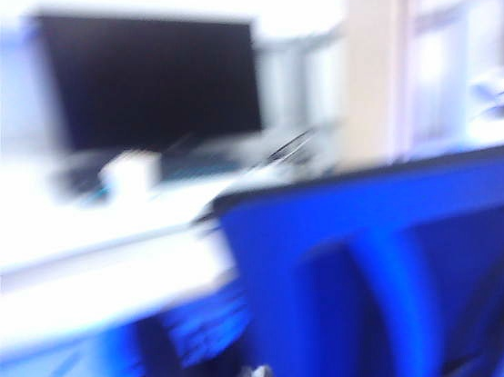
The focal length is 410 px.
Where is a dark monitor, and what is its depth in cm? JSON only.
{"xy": [146, 78], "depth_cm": 99.9}
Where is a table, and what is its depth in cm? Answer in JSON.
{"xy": [91, 283], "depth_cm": 65.2}
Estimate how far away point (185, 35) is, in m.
1.020
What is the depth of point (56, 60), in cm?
88.9
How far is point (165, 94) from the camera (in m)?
1.035
